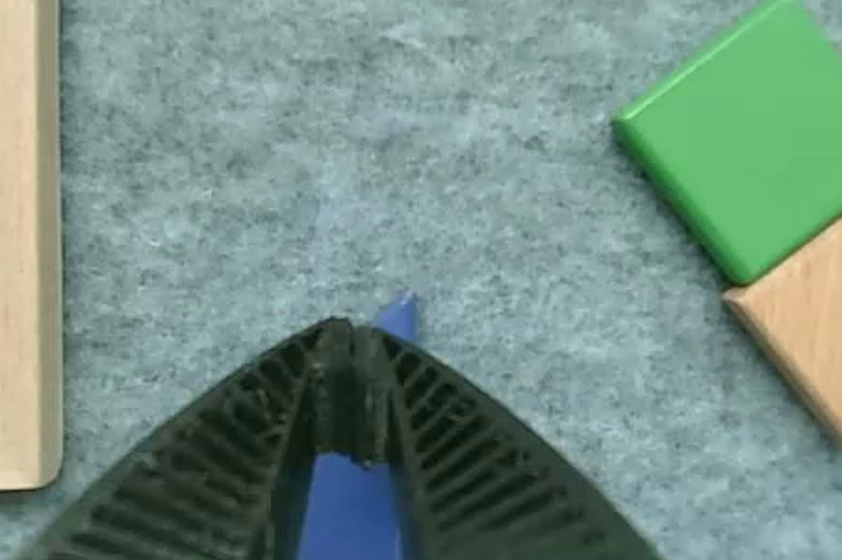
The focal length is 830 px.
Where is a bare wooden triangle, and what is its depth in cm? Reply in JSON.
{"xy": [816, 310], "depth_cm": 13.5}
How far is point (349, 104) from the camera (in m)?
0.145
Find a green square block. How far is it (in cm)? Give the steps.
Pixel: (763, 138)
Opposite edges: (698, 55), (828, 223)
Size in pixels = sqrt((828 - 698)^2 + (223 - 55)^2) = 212 px
Physical size: about 3.4 cm
Distance = focal length * physical size / size in pixels = 830 * 3.4 / 212 = 13.3 cm
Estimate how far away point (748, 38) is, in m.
0.136
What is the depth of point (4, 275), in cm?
13.6
